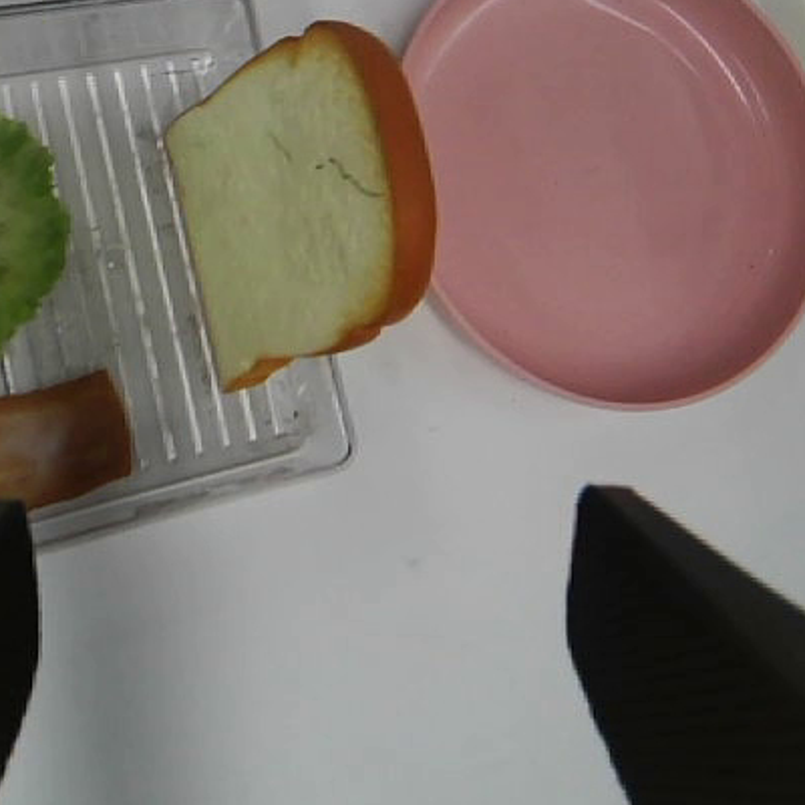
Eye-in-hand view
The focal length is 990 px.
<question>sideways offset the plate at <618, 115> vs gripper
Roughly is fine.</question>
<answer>Right 0.15 meters.</answer>
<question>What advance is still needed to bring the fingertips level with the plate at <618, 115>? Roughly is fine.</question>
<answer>About 0.35 meters.</answer>
